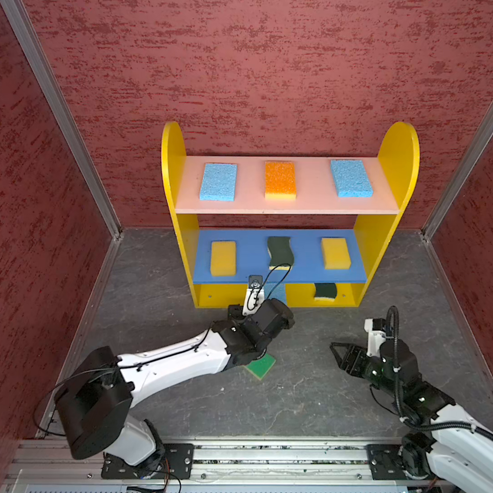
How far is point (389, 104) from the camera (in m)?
0.891
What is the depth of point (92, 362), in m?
0.448
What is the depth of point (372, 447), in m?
0.772
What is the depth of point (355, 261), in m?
0.948
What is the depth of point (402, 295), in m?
1.053
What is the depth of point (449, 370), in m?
0.911
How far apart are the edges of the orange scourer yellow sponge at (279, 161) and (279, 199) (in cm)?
11.2
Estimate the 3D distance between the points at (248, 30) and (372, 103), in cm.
37.2
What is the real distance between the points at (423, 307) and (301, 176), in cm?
59.7
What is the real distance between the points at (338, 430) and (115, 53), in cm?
108.1
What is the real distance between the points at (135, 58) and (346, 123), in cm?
58.3
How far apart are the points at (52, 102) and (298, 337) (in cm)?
93.7
